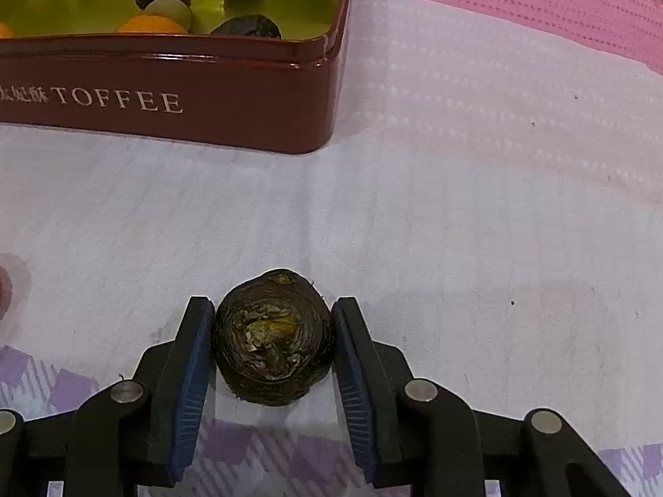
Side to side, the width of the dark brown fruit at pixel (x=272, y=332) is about 3 centimetres.
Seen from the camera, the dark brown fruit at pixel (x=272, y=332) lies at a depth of 10 centimetres.
